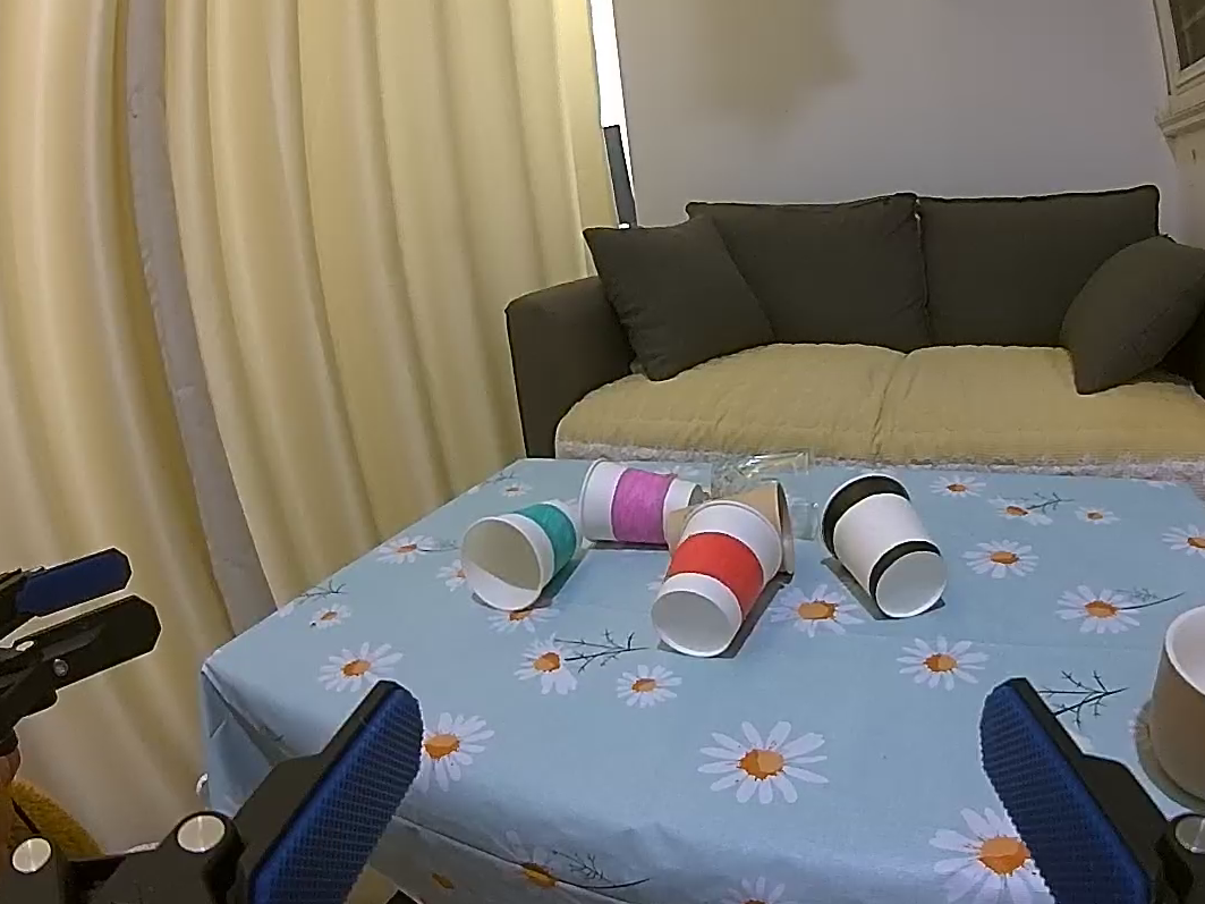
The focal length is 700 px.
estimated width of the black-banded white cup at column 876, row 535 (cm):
6.0
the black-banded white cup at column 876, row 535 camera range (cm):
45.4
